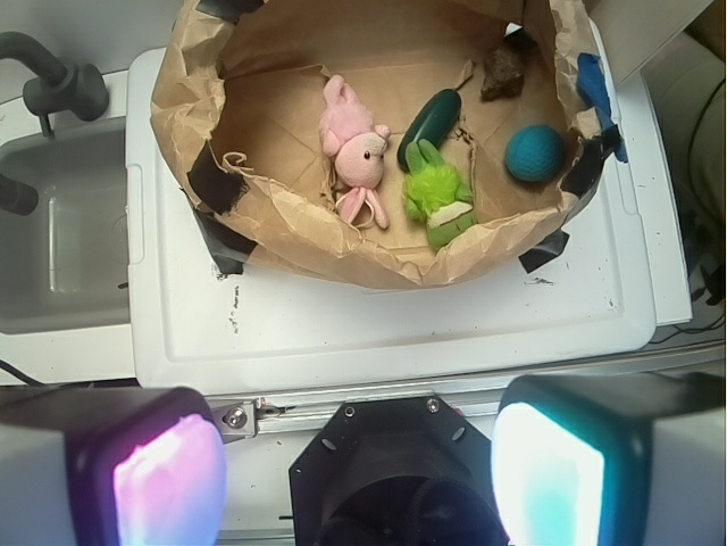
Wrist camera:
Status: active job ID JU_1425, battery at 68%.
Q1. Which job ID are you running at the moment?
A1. JU_1425

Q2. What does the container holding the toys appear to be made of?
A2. It looks like crinkled brown paper.

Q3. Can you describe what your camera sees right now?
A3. I'm looking down at an open brown paper bag holding a few soft toys, a ball, a dark green rounded object and a brown lump. The bag sits on a white surface beside a grey sink, and the two fingers of my gripper are at the bottom of the view, glowing with coloured light.

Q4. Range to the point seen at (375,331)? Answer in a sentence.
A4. The camera is 28.7 centimeters from the point seen at (375,331).

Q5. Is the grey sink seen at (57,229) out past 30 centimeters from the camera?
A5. yes

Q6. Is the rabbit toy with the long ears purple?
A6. No, the long-eared rabbit toy is pink.

